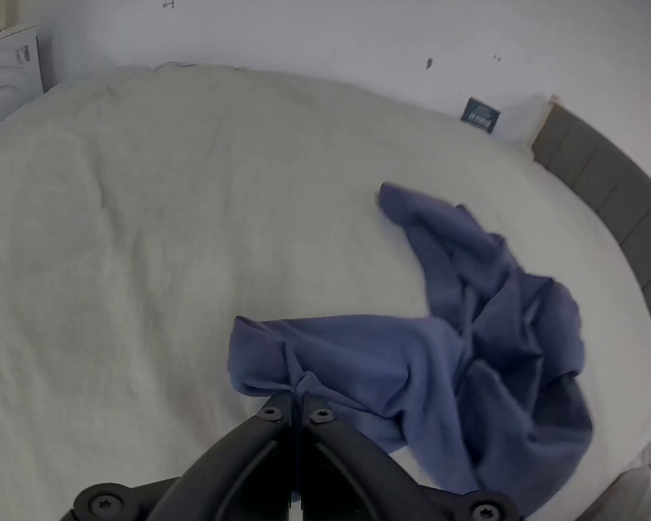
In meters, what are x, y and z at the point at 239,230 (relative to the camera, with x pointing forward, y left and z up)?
(0.241, 0.079, 0.029)

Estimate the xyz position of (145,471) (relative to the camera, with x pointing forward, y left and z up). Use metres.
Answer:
(0.102, 0.103, -0.123)

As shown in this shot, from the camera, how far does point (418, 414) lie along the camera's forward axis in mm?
155

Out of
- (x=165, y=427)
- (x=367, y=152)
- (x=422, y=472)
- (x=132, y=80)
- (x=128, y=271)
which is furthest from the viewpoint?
(x=132, y=80)

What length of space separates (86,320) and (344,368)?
0.623 feet

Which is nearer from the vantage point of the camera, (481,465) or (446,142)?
(481,465)

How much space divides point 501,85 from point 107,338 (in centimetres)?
141.2

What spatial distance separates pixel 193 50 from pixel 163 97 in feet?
1.78

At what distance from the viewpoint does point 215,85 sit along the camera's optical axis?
1.781ft

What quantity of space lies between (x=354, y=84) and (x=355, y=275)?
3.116 ft

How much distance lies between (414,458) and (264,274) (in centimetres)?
18.2

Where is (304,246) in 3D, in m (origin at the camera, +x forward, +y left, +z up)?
(0.248, 0.019, 0.013)

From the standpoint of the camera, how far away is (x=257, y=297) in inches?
7.97

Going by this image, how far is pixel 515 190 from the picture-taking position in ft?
1.74

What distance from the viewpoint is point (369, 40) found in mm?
777

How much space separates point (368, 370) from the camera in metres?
0.15

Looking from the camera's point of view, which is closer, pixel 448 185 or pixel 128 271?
pixel 128 271

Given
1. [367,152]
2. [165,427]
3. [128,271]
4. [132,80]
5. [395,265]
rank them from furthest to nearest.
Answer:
1. [132,80]
2. [367,152]
3. [395,265]
4. [128,271]
5. [165,427]

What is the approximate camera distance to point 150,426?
0.12m

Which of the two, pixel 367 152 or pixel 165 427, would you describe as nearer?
pixel 165 427

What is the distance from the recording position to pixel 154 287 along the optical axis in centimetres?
18.3

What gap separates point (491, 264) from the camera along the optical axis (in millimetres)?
254

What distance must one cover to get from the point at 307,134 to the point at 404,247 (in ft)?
0.84
